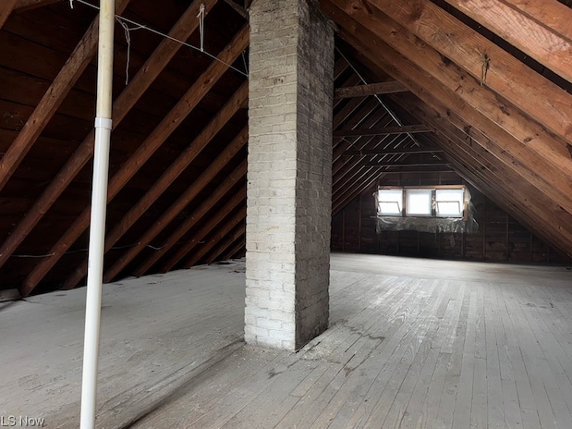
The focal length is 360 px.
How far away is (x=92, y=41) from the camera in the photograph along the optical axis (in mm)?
2636

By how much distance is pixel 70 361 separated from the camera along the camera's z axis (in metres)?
2.63

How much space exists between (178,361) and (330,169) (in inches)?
83.0

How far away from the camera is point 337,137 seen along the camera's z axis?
20.8ft

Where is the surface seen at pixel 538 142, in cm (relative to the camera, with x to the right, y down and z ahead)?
(140, -40, 203)

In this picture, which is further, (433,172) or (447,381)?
(433,172)

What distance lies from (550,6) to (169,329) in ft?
11.3

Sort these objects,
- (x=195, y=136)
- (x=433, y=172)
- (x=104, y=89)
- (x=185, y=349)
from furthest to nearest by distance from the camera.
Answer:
(x=433, y=172), (x=195, y=136), (x=185, y=349), (x=104, y=89)

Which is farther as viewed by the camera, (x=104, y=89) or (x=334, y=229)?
(x=334, y=229)

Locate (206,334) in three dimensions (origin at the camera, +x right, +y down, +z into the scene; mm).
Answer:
(-716, 1077, 3268)

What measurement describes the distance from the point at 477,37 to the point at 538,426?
2.04m

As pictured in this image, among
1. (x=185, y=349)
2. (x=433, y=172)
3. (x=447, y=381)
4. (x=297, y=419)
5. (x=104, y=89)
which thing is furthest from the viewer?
(x=433, y=172)

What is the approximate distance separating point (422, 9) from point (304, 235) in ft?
5.71

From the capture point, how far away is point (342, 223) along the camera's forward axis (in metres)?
12.2

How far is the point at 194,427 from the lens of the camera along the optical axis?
1.82 metres

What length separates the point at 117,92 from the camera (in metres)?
3.36

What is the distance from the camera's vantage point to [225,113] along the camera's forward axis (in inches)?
163

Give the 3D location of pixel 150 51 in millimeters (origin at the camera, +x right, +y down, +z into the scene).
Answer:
(-1241, -1491, 3292)

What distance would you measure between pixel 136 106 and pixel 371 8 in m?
2.37

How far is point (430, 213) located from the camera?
10.9 metres

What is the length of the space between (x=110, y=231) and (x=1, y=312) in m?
1.40

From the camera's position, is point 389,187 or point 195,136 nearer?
point 195,136

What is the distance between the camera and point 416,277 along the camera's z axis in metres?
6.62
